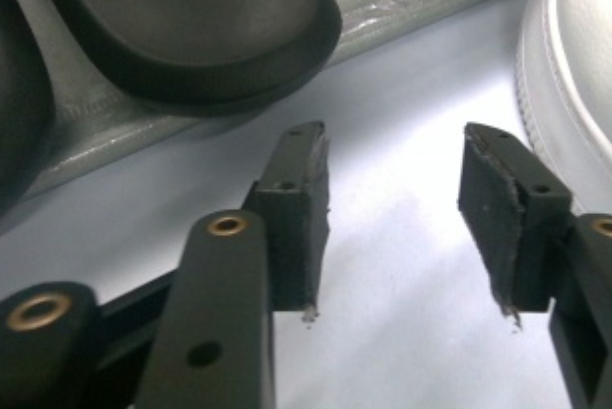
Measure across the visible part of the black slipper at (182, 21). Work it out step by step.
Real size: about 9.0 cm
Endpoints: (66, 21), (339, 21)
Size in the image = 339 - 66 = 273 px
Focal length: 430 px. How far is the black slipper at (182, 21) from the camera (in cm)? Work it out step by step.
Depth = focal length * real size / size in the image = 430 * 9.0 / 273 = 14.2 cm
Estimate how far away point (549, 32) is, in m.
0.166
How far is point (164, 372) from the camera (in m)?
0.049
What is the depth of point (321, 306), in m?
0.128
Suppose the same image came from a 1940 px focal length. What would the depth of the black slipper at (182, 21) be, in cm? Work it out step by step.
Depth = focal length * real size / size in the image = 1940 * 9.0 / 273 = 64.0 cm
